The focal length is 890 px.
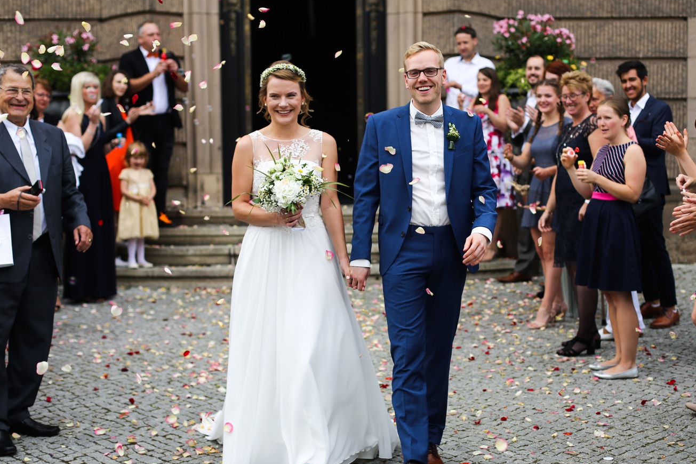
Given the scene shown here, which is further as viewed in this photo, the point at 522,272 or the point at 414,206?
the point at 522,272

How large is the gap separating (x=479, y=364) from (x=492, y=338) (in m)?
0.86

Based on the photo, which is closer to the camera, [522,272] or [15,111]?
[15,111]

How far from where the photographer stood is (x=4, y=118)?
18.4 ft

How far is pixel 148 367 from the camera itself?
726 centimetres

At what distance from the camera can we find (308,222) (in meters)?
5.28

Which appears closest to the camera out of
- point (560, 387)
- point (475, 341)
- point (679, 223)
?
point (679, 223)

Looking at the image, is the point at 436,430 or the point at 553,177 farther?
the point at 553,177

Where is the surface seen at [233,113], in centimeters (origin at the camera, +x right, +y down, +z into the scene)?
(-157, -163, 1226)

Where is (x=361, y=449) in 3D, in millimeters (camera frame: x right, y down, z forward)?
(80, 1248, 5075)

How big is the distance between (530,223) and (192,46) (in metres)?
5.44

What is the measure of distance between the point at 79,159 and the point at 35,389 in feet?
14.3

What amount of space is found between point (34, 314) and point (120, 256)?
5.53m

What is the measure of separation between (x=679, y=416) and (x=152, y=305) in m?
5.75

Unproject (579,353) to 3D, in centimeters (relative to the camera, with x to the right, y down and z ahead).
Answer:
(192, 101, 730)

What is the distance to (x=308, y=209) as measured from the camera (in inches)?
208

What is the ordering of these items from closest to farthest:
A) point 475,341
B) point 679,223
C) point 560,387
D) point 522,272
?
point 679,223 → point 560,387 → point 475,341 → point 522,272

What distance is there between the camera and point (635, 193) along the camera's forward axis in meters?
6.53

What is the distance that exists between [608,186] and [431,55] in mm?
2378

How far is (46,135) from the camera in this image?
583 cm

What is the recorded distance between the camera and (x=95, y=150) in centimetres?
973

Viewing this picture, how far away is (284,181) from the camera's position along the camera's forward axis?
4.94 m

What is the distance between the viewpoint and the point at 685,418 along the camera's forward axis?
18.6ft
